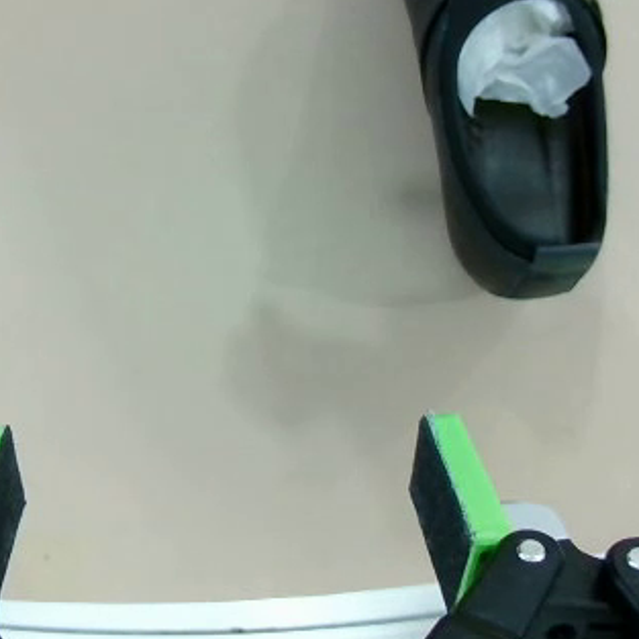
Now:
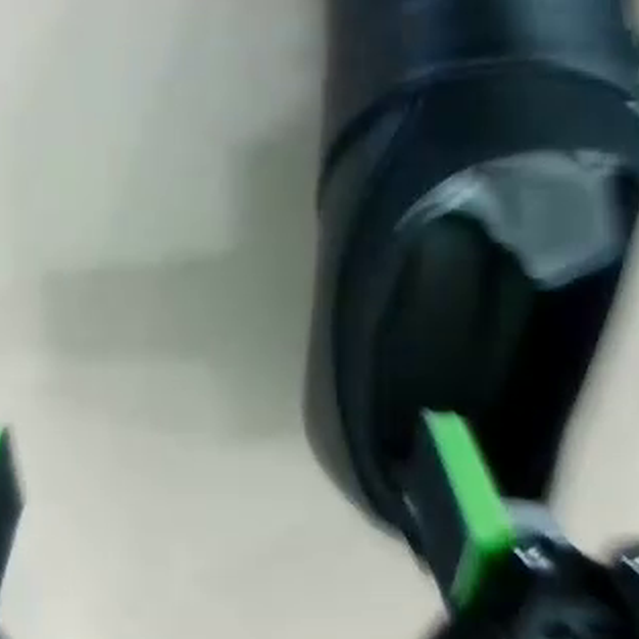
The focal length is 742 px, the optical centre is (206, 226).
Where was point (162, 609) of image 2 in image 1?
[347, 477]
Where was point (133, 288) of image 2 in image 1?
[322, 202]
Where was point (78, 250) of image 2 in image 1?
[286, 178]
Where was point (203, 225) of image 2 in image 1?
[364, 156]
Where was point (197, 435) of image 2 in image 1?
[369, 310]
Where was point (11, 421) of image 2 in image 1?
[238, 310]
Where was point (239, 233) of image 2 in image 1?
[387, 160]
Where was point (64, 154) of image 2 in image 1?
[275, 117]
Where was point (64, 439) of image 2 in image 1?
[276, 321]
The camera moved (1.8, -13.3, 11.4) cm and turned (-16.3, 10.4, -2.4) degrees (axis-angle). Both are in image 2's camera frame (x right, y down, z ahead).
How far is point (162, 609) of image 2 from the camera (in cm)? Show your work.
Match in image 1: (347, 477)
Lens distortion: too large to triangulate
Depth by eye ≈ 27.3 cm
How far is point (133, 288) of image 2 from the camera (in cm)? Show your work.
Match in image 1: (322, 202)
Lens distortion: small
Without the rotation = (322, 202) rotated by (16.3, -10.4, 2.4) degrees = (193, -14)
Parallax in y = -14 - 288 = -302 px
Pixels from centre = -14 - 226 = -240 px
Depth = (focal length · move down - pixels from centre · move ahead) / parallax = (742 · (-13.3) - (-240) · 11.4) / (-302) = (-9868.6 - (-2736)) / (-302) = -7132.6 / (-302) = 23.6 cm
